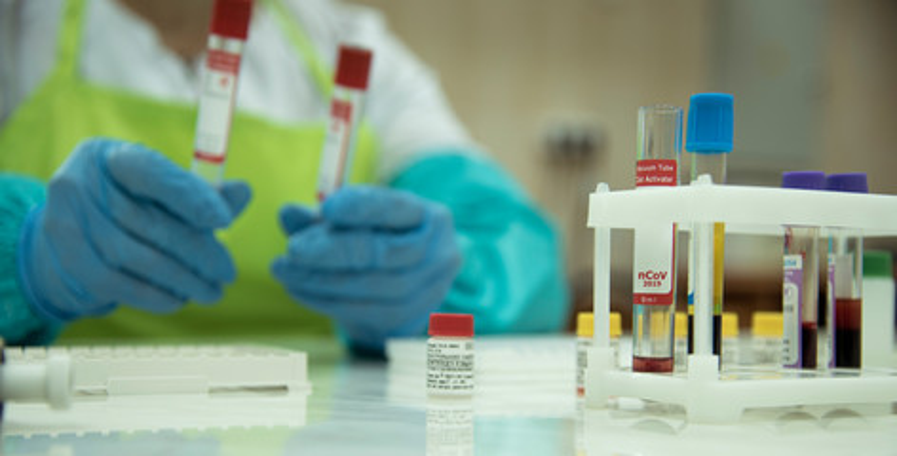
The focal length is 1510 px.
[INFO] the test tube with red cap at (343, 118) width estimate (cm): 1.4
[INFO] the tube with blue cap at (711, 164) length (cm): 9.8
[INFO] farther from viewpoint the test tube with red cap at (343, 118) vs the tube cap at (709, 124): test tube with red cap
[INFO] the tube cap at (709, 124) measured width (cm): 1.7
